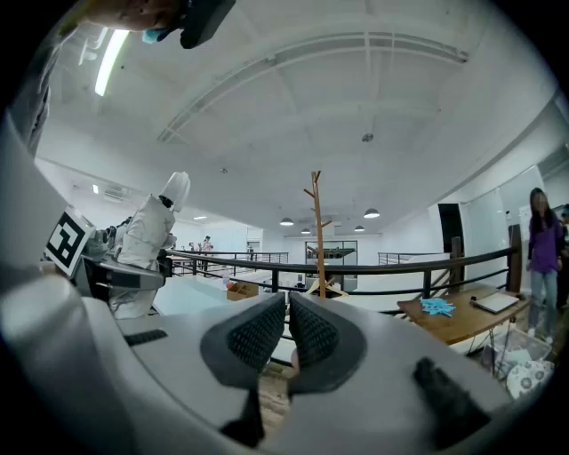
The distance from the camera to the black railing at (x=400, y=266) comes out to 0.91 m.
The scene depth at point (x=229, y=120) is 2.19 m.
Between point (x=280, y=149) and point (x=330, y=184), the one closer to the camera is point (x=280, y=149).
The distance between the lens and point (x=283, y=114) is 2.15 m.
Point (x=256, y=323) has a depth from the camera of 0.07 m.
